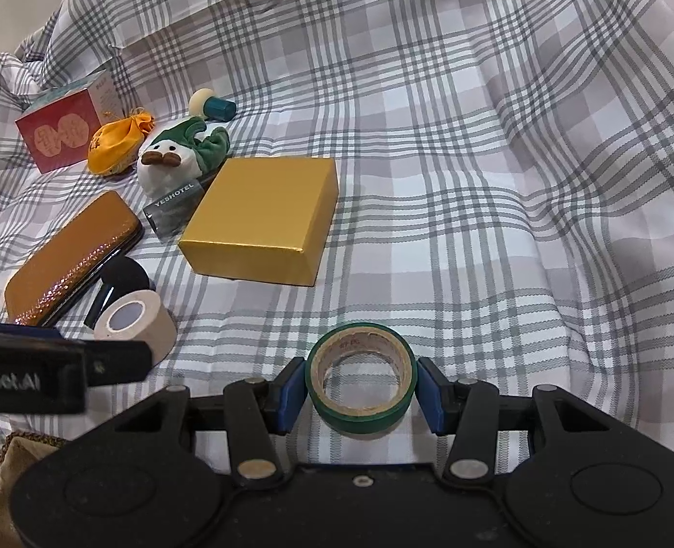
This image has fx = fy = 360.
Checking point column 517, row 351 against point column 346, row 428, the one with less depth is point column 346, row 428.
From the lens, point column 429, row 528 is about 4.2 centimetres away.
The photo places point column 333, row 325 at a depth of 19.7 centimetres.
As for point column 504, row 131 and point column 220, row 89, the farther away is point column 220, row 89.
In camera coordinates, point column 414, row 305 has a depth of 19.8 centimetres.
